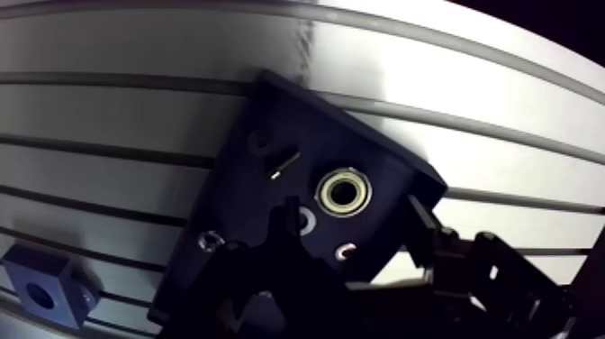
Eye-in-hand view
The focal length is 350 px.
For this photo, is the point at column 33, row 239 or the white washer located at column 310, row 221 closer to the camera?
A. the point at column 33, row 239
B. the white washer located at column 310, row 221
B.
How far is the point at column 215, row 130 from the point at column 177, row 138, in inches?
1.0 in
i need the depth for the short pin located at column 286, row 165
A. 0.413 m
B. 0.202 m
B.
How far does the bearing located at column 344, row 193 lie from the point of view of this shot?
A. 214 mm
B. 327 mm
A.
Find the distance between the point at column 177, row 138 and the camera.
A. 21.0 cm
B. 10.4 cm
A.
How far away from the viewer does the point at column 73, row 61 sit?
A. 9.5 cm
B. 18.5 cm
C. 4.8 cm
B.
